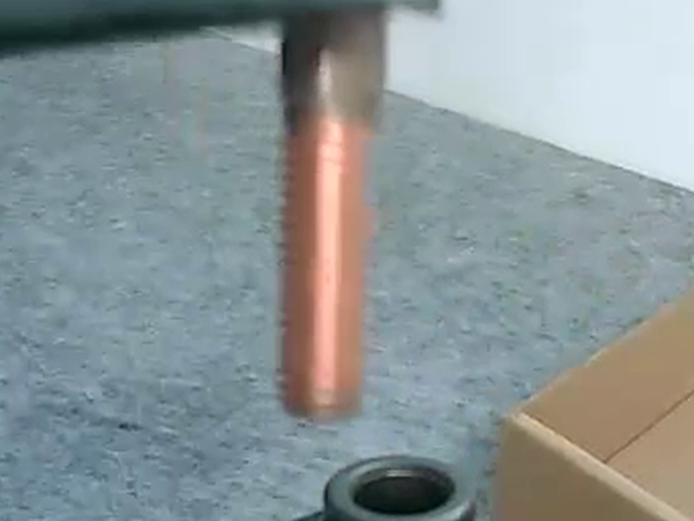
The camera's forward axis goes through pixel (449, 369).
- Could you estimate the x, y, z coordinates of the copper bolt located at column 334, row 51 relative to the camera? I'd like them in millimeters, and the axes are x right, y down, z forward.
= -13, -34, 99
